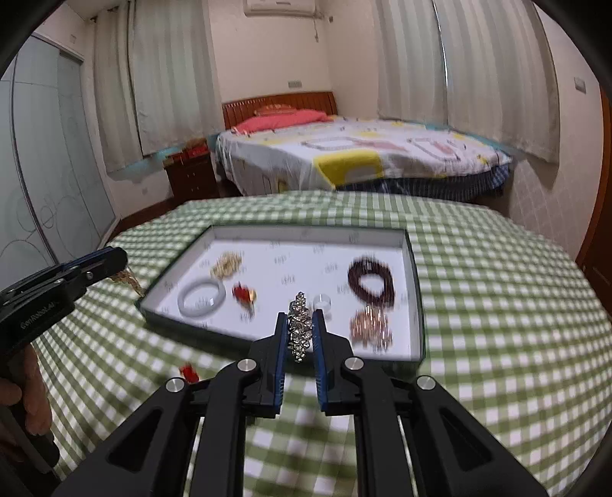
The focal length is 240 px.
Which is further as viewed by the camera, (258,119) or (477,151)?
(258,119)

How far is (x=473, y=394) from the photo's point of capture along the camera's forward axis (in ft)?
0.461

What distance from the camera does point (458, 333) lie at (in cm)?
19.7

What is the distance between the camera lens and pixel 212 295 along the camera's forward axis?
0.292 meters

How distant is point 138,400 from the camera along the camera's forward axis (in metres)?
0.172

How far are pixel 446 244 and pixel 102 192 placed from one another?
2.722 metres

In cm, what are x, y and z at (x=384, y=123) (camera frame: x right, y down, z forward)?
(69.7, -111.4, 155.3)

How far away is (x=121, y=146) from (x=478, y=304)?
2.710m

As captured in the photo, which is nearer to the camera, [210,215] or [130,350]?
[130,350]

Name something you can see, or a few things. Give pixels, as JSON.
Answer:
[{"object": "gold chain", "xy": [227, 265]}, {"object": "silver rhinestone bracelet", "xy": [299, 329]}, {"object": "clear ring", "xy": [322, 300]}, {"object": "dark bead bracelet", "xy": [370, 282]}, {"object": "rose-gold chain", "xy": [371, 329]}, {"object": "jade bangle", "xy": [202, 297]}]

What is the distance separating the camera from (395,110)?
159.2 centimetres

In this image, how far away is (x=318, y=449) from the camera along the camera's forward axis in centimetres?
13.7

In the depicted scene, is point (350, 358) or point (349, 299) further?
point (349, 299)

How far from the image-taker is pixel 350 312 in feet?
0.802

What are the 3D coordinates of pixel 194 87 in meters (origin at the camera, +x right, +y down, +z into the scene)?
(-1.027, -1.728, 1.670)

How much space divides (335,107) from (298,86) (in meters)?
0.536

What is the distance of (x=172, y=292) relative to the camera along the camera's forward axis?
1.008ft

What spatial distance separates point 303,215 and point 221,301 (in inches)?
9.19
